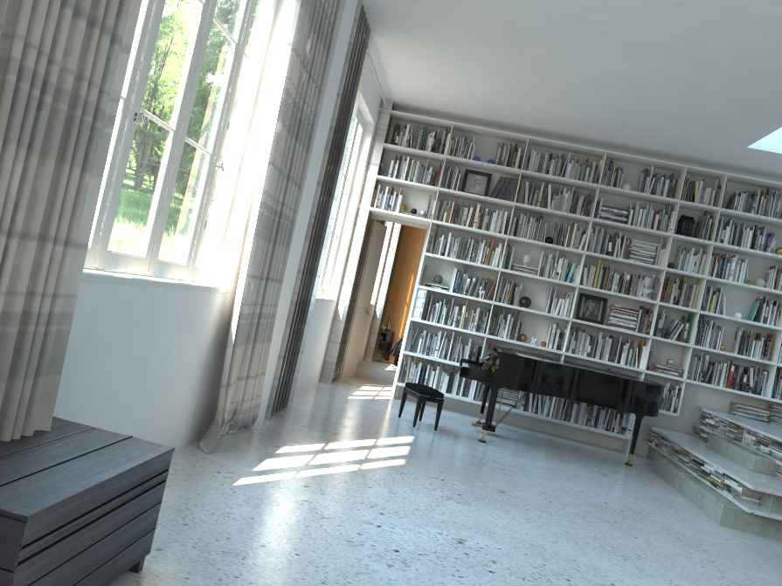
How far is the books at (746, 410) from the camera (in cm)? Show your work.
Opposite edges: (729, 407), (769, 415)
Physical size ≈ 43.2 cm
Apparent size = √((769 - 729)² + (415 - 407)²) = 41 px
Focal length ≈ 770 px
Depth = focal length × physical size / apparent size = 770 × 43.2 / 41 = 811.3 cm
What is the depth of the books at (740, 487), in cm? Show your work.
Opposite edges: (719, 481), (758, 501)
Physical size ≈ 32.6 cm
Apparent size = √((758 - 719)² + (501 - 481)²) = 44 px
Depth = focal length × physical size / apparent size = 770 × 32.6 / 44 = 570.5 cm
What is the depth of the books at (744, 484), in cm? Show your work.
Opposite edges: (726, 481), (758, 490)
Physical size ≈ 24.2 cm
Apparent size = √((758 - 726)² + (490 - 481)²) = 33 px
Depth = focal length × physical size / apparent size = 770 × 24.2 / 33 = 564.7 cm
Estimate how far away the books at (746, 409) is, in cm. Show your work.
Opposite edges: (729, 407), (769, 416)
Physical size ≈ 43.1 cm
Apparent size = √((769 - 729)² + (416 - 407)²) = 41 px
Depth = focal length × physical size / apparent size = 770 × 43.1 / 41 = 809.4 cm
